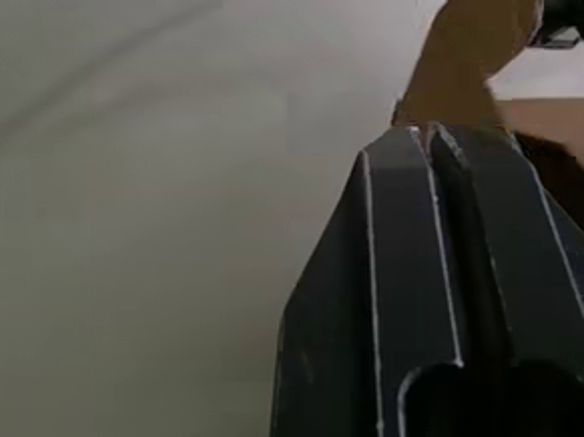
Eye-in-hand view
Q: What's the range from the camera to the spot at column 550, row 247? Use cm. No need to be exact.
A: 7 centimeters
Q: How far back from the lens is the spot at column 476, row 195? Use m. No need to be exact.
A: 0.07 meters
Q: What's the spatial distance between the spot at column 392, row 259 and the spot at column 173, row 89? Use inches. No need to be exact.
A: 8 inches
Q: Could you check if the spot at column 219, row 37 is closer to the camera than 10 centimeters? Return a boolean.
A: false
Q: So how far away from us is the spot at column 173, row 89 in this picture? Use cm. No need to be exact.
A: 27 centimeters
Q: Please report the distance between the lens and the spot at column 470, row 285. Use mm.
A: 66 millimeters
